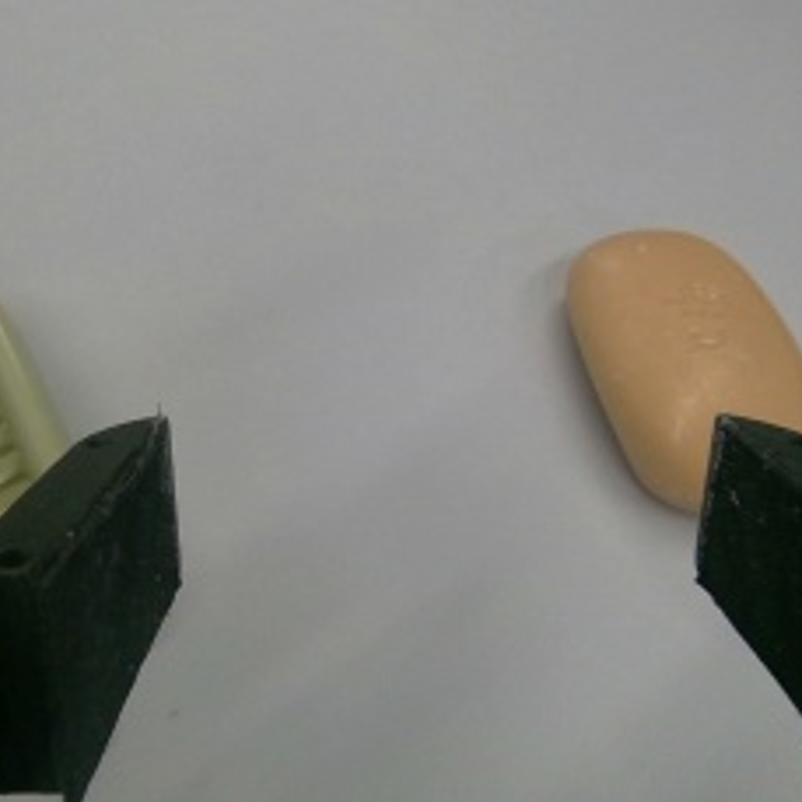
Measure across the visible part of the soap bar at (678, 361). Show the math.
True size ≈ 5.4 cm
Edges: (600, 400), (776, 313)
Apparent size = √((776 − 600)² + (400 − 313)²) = 196 px
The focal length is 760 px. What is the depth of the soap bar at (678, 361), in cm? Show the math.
Distance from the camera = focal length × true size ÷ apparent size = 760 × 5.4 ÷ 196 = 20.9 cm
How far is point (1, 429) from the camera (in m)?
0.184
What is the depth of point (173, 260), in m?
0.239
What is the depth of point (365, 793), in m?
0.157
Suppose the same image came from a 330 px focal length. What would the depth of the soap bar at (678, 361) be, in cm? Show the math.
Distance from the camera = focal length × true size ÷ apparent size = 330 × 5.4 ÷ 196 = 9.1 cm
